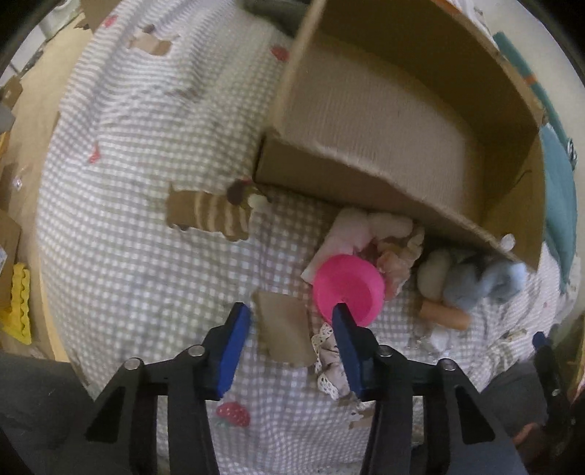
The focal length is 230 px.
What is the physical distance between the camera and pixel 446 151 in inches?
7.31

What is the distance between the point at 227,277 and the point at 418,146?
8.02 inches

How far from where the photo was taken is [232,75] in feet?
0.481

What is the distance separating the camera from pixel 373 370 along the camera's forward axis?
69 mm

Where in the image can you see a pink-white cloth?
(347,230)

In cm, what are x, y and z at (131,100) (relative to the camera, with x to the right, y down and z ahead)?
(-13.2, -12.3, 12.1)

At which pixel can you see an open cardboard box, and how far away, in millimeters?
(384, 120), 167 millimeters

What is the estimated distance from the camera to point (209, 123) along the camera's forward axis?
0.138 m

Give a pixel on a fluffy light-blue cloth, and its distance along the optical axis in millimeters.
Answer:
(475, 285), 121 millimeters

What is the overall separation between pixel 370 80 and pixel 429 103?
0.081 meters

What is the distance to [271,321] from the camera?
4.90 inches

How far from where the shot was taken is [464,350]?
0.535 feet

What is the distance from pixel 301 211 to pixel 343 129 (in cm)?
8.0

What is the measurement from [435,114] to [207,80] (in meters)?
0.236

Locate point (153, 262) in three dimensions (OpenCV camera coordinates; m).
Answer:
(-0.086, 0.009, 0.123)

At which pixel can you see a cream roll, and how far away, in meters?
(433, 270), 0.152 meters

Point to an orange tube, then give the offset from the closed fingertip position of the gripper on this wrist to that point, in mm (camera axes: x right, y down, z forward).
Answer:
(444, 316), offset (127, 21, 16)

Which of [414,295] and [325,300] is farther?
[414,295]

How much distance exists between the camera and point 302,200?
0.498 feet

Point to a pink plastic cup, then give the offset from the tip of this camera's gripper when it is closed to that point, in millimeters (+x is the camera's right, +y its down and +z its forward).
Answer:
(347, 288), offset (33, -12, -6)

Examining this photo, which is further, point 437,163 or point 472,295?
point 437,163

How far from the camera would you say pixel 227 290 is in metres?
0.125

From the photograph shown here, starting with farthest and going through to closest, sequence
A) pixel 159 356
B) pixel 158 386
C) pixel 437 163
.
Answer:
pixel 437 163, pixel 159 356, pixel 158 386
